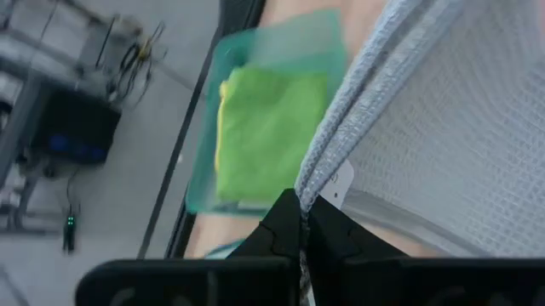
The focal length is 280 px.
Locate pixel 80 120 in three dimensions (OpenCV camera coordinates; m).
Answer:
(-1.399, -0.253, 1.964)

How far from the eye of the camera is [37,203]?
8.038 feet

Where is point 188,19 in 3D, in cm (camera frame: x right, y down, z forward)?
(-64.6, -102.3, 205.1)

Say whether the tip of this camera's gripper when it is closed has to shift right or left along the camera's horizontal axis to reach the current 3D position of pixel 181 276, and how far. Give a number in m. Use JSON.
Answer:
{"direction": "left", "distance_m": 0.022}

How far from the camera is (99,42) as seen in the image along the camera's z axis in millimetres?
2522

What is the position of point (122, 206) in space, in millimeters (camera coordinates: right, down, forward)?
(-1048, 349, 1879)

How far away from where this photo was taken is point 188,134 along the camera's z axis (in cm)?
174.6

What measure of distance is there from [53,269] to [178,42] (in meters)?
1.955

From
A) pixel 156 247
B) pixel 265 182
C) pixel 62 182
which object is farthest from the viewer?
pixel 62 182

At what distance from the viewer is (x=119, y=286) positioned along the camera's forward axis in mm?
36

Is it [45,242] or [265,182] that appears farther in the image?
[45,242]

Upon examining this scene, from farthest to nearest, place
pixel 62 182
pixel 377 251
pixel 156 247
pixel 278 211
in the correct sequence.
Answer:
pixel 62 182
pixel 156 247
pixel 278 211
pixel 377 251

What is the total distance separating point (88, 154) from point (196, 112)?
96.1cm

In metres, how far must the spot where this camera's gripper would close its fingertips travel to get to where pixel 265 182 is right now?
0.161

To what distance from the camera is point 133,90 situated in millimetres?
2211

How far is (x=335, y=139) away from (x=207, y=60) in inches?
74.69

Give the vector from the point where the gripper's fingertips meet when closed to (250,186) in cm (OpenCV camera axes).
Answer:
(-3.4, 1.2, 16.3)

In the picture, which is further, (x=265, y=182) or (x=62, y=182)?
(x=62, y=182)

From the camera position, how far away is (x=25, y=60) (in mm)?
2345

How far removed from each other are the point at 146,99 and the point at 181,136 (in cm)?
57.7

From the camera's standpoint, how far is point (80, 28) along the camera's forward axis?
2645 mm

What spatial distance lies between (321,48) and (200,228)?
0.994 feet

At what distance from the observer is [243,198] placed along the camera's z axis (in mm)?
279

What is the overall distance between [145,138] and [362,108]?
2.097 metres

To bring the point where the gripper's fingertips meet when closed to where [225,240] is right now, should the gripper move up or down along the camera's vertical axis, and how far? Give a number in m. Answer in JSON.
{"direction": "down", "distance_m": 0.101}

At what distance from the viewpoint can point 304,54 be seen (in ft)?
1.131
